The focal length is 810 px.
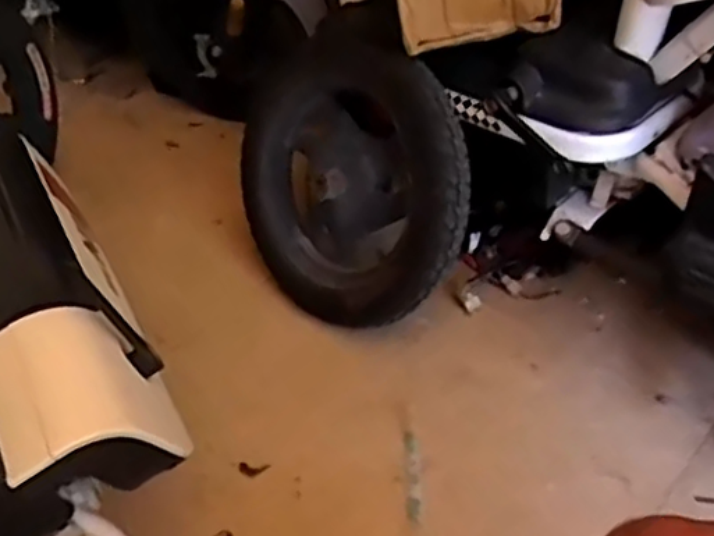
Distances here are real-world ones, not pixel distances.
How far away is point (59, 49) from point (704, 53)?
1275 millimetres

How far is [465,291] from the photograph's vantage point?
1088 mm

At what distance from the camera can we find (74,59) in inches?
64.78

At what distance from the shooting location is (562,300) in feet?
3.670

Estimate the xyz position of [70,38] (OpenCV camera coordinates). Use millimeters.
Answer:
(-568, -455, 1620)

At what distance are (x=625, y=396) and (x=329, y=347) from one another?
37.8cm

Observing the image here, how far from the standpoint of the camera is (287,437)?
94.4 centimetres

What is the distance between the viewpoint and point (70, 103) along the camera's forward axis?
5.006 ft

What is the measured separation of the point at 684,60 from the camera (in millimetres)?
826

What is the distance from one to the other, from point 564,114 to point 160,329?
61.6 cm

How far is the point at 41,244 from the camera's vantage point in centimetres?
75.9

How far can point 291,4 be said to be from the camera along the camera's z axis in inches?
49.27

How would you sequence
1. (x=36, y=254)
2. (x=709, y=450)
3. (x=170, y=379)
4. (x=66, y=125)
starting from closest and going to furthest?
1. (x=36, y=254)
2. (x=709, y=450)
3. (x=170, y=379)
4. (x=66, y=125)

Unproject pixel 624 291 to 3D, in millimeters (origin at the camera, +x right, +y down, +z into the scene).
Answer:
(367, 33, 1100)

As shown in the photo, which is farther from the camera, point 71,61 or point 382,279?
point 71,61

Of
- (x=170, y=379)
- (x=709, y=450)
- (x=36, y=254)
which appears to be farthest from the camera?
(x=170, y=379)

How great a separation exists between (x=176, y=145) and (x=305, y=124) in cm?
47.4

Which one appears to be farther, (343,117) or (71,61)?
(71,61)

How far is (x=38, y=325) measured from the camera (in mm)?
613

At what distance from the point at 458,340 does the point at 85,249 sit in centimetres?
49.7

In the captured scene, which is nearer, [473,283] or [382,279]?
[382,279]

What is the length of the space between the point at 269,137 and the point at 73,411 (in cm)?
61.9

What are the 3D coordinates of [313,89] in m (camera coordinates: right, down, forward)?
(-0.057, -0.234, 1.066)
